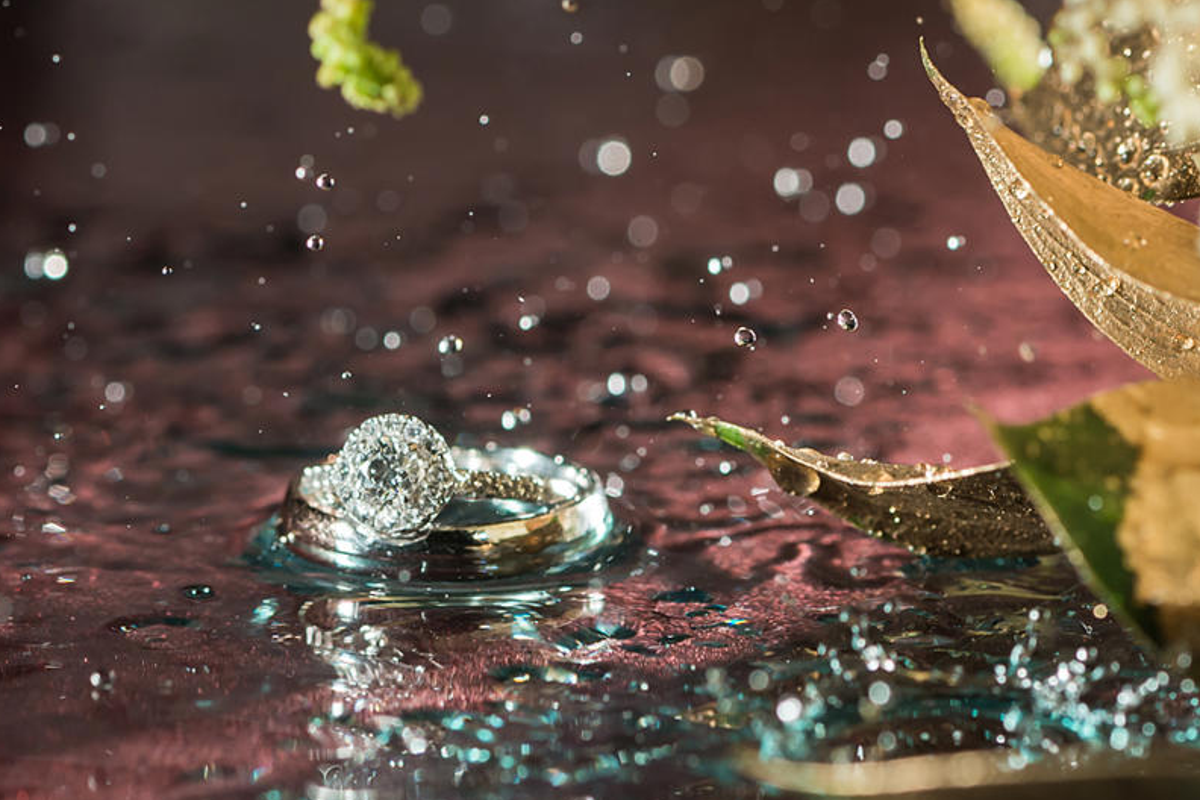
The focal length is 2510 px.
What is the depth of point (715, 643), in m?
0.142
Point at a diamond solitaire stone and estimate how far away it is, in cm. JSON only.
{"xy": [393, 476], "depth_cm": 15.9}
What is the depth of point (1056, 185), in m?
0.141
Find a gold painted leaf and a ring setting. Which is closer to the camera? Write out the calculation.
Gold painted leaf: at (902, 497), depth ≈ 13.9 cm
Ring setting: at (444, 508), depth ≈ 16.4 cm
Depths: 13.9 < 16.4
Closer: gold painted leaf
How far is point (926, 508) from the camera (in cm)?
13.9
